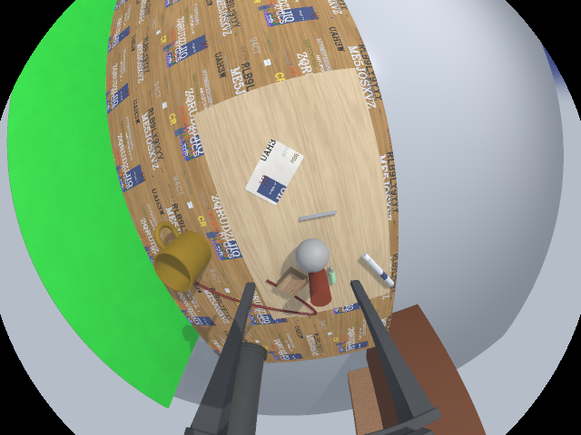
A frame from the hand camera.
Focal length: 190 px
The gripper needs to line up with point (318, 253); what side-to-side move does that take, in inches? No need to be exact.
Roughly 1 inch to the right.
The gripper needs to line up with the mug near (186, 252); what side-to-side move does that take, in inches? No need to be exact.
Roughly 7 inches to the left.
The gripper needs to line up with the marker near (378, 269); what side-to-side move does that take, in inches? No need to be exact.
Roughly 6 inches to the right.
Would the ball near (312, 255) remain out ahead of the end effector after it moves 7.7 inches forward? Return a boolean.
False
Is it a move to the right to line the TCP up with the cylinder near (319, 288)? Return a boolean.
True
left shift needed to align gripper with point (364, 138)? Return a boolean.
False
